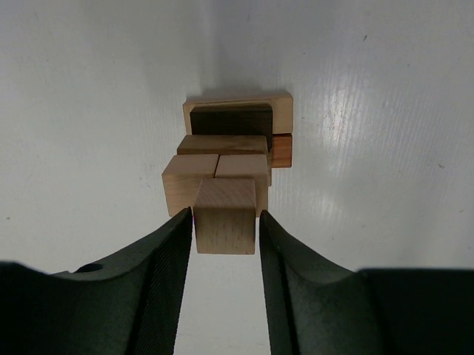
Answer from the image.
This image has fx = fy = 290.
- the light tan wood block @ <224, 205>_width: 3 cm
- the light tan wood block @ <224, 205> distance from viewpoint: 13 cm
